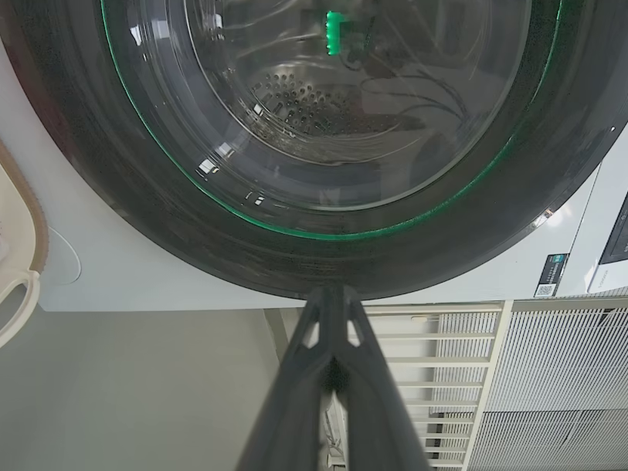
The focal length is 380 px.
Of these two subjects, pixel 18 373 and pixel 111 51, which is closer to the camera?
pixel 111 51

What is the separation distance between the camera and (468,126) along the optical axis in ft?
1.227

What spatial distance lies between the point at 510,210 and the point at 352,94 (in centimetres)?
20.0

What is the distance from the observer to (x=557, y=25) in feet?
0.946

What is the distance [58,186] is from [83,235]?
63 millimetres

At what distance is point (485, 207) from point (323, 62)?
223mm

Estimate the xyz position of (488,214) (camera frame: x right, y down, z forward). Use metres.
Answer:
(0.180, -0.022, 0.380)

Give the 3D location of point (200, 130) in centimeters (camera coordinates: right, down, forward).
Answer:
(-11.8, -11.0, 40.7)

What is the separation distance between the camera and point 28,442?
1.841 ft

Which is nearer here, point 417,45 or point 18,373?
point 417,45

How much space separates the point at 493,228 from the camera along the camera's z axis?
0.377m

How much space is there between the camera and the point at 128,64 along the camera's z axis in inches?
13.66

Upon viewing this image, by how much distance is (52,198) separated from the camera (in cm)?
44.1

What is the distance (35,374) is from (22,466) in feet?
0.450

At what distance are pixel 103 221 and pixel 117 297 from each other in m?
0.111

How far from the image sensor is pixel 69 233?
18.14 inches

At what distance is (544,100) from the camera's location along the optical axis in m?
0.317

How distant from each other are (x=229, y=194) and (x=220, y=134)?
6.7 cm

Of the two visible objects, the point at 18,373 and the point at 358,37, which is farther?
the point at 18,373

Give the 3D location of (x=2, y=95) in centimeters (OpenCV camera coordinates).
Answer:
(-31.7, -14.3, 39.5)

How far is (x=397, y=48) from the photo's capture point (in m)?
0.372
